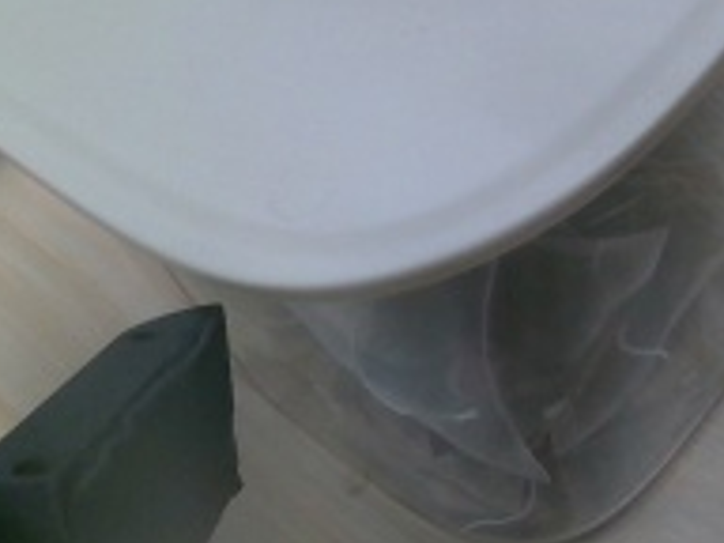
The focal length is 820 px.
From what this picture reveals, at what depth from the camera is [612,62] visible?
91mm

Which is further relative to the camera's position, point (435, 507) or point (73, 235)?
point (73, 235)

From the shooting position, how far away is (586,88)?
90 millimetres

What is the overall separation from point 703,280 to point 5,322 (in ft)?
0.70

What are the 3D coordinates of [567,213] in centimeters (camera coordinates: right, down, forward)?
(2.1, -0.6, 8.3)

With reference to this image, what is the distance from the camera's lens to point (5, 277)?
278 mm

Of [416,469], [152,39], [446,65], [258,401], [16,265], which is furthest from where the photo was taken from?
[16,265]

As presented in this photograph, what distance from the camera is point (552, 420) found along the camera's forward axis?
128 millimetres

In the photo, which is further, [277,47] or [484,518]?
[484,518]

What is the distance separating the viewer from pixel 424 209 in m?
0.09

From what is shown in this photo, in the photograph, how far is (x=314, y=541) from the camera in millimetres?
189

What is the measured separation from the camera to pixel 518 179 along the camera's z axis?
8.5cm

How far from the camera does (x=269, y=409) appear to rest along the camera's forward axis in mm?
216

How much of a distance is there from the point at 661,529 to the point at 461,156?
0.12m

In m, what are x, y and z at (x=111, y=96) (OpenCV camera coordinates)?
(-0.034, -0.024, 0.120)

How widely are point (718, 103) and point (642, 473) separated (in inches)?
3.45

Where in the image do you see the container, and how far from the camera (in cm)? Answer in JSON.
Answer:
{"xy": [563, 356], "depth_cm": 11.7}
